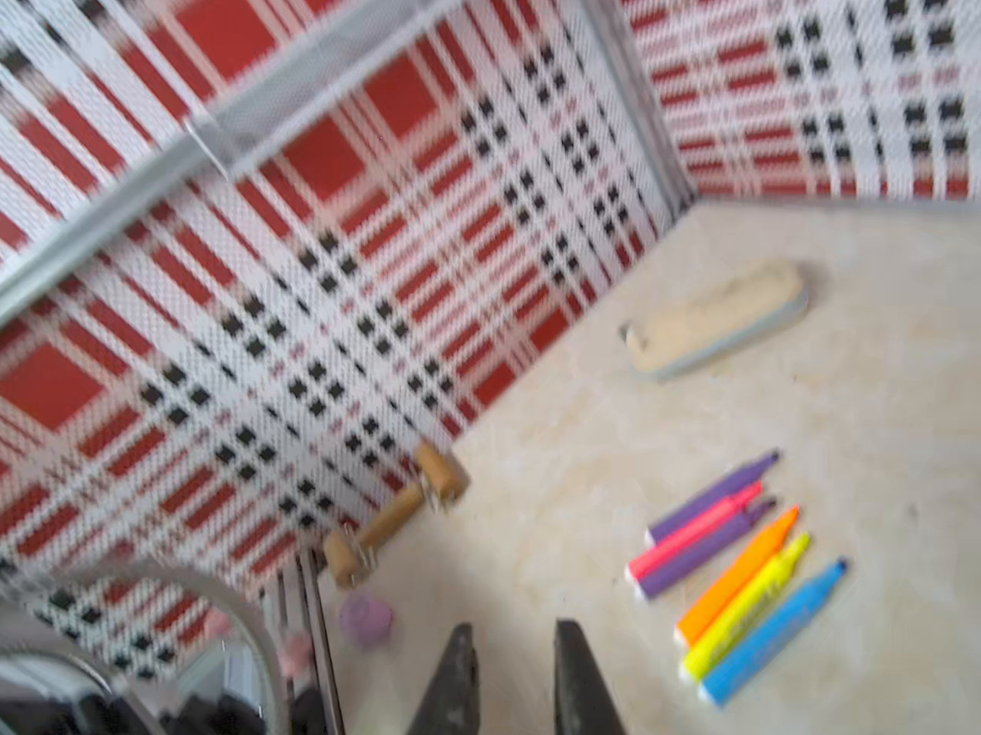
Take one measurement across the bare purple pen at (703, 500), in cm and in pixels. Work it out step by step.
Real span ≈ 12.1 cm
Edges: (647, 537), (779, 453)
Apparent span = √((779 − 647)² + (537 − 453)²) = 156 px
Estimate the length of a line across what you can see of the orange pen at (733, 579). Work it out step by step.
Real span ≈ 12.4 cm
Edges: (678, 642), (798, 507)
Apparent span = √((798 − 678)² + (642 − 507)²) = 181 px
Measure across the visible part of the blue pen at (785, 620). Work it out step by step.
Real span ≈ 12.2 cm
Edges: (707, 699), (846, 559)
Apparent span = √((846 − 707)² + (699 − 559)²) = 197 px
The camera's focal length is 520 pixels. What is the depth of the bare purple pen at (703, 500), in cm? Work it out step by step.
Depth = focal length × real span ÷ apparent span = 520 × 12.1 ÷ 156 = 40.3 cm
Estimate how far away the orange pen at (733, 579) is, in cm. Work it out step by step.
Depth = focal length × real span ÷ apparent span = 520 × 12.4 ÷ 181 = 35.6 cm
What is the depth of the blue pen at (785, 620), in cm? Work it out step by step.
Depth = focal length × real span ÷ apparent span = 520 × 12.2 ÷ 197 = 32.2 cm
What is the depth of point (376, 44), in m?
0.540
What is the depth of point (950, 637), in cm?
28.8
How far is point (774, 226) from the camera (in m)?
0.622
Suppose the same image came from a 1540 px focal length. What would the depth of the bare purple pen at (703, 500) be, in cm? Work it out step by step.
Depth = focal length × real span ÷ apparent span = 1540 × 12.1 ÷ 156 = 119.4 cm
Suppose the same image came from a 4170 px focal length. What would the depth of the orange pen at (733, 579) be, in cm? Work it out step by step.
Depth = focal length × real span ÷ apparent span = 4170 × 12.4 ÷ 181 = 285.7 cm
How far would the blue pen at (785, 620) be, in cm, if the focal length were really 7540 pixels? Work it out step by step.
Depth = focal length × real span ÷ apparent span = 7540 × 12.2 ÷ 197 = 466.9 cm
